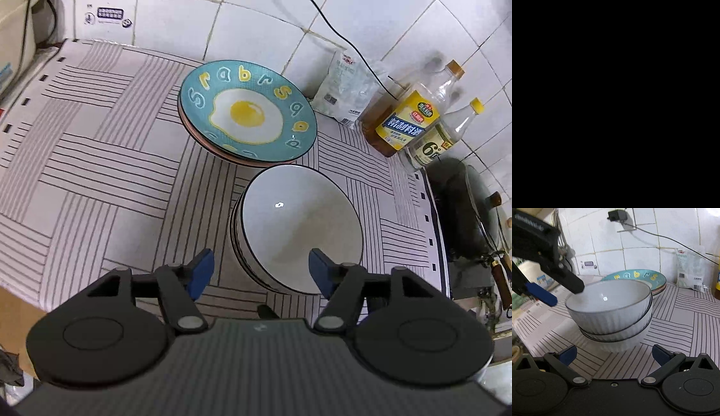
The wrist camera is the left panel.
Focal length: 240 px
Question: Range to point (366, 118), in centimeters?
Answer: That's 47.1 centimeters.

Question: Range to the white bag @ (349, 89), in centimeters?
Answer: That's 36.4 centimeters.

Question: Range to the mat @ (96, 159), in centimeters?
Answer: That's 24.0 centimeters.

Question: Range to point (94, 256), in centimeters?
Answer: That's 19.9 centimeters.

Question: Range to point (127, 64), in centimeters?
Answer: That's 31.7 centimeters.

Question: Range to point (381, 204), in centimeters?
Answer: That's 38.8 centimeters.

